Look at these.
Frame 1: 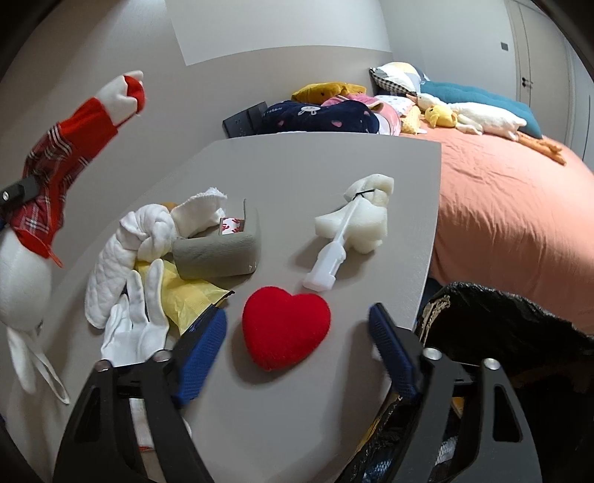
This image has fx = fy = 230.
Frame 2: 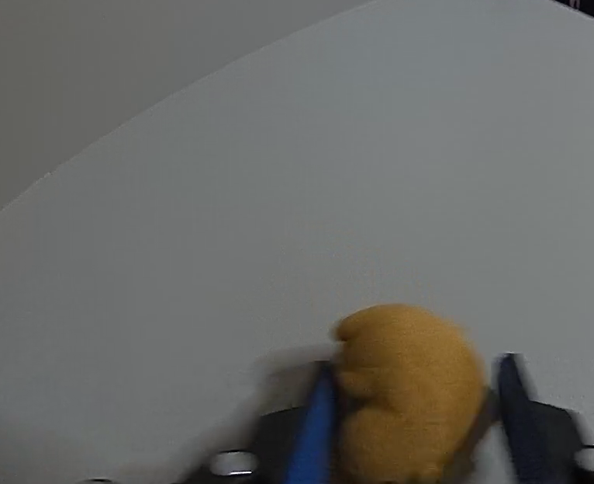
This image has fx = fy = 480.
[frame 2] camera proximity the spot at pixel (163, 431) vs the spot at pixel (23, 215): The spot at pixel (163, 431)
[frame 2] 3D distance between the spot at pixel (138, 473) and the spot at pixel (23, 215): 15.5 centimetres
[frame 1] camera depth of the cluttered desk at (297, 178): 24.8 centimetres
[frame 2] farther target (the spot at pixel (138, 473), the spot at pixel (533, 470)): The spot at pixel (138, 473)
